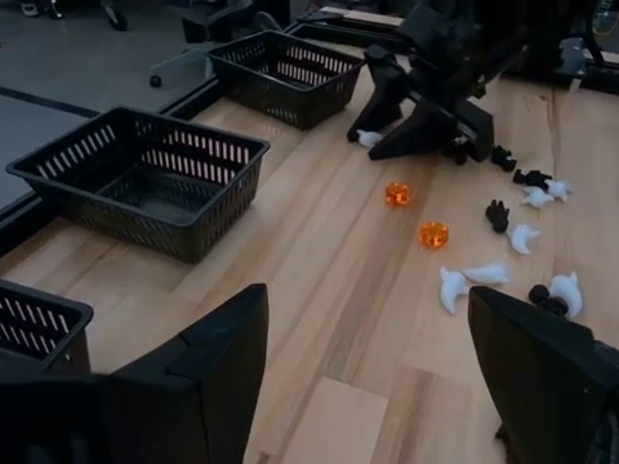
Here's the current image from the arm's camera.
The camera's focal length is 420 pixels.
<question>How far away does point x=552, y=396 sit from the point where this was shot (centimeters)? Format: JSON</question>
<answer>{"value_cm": 7}</answer>
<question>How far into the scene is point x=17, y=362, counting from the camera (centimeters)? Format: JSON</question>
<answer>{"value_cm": 26}</answer>
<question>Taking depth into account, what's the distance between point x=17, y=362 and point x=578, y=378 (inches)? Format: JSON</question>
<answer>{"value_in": 12}</answer>
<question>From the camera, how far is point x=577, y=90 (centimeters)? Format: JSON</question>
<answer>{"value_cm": 55}</answer>
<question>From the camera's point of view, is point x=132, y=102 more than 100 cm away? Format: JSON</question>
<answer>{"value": true}</answer>
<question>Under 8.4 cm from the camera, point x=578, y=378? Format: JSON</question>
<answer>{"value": true}</answer>
